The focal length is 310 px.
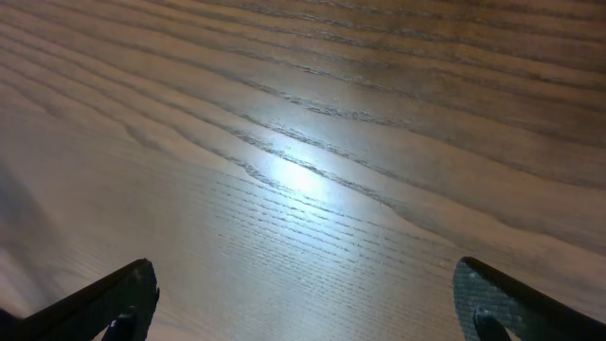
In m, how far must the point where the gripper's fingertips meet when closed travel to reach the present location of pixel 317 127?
0.080

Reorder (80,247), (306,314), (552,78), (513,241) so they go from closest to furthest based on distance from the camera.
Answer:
(552,78) → (513,241) → (306,314) → (80,247)

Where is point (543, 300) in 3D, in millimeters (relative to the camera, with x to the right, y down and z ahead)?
(53, 29, 66)

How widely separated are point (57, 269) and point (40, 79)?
236 millimetres

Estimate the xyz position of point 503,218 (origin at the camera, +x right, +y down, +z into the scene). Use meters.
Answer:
(0.091, 0.022, 0.137)

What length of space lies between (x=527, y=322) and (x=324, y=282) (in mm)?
139

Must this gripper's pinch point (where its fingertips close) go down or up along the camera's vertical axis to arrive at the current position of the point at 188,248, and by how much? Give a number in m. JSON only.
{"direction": "down", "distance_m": 0.025}

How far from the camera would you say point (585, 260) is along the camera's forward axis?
0.431 ft

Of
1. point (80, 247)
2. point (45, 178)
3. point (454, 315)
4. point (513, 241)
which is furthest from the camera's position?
point (80, 247)

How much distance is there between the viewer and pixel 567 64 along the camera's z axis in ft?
0.349

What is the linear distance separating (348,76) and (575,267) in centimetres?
13.0

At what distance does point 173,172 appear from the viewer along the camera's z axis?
0.667ft

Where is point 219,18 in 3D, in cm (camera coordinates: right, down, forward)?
(-3.9, -7.2, 14.7)

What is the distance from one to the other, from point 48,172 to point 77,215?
0.043 m

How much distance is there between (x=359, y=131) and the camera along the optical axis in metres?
0.144

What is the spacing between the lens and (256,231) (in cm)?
19.8

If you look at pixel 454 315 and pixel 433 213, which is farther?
pixel 454 315

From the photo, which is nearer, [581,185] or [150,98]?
[581,185]

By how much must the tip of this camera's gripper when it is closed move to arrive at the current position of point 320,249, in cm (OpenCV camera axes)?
(1.2, 1.3, 8.9)

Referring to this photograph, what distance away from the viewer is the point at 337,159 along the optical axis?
6.10 inches

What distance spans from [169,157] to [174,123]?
0.086 ft

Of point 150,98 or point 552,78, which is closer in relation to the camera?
point 552,78

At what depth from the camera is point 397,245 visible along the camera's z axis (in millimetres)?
163

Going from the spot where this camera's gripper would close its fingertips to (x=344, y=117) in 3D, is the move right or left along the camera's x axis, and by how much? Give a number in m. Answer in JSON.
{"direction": "right", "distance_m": 0.021}

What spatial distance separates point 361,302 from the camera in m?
0.190

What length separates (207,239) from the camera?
0.219m

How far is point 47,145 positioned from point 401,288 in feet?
0.933
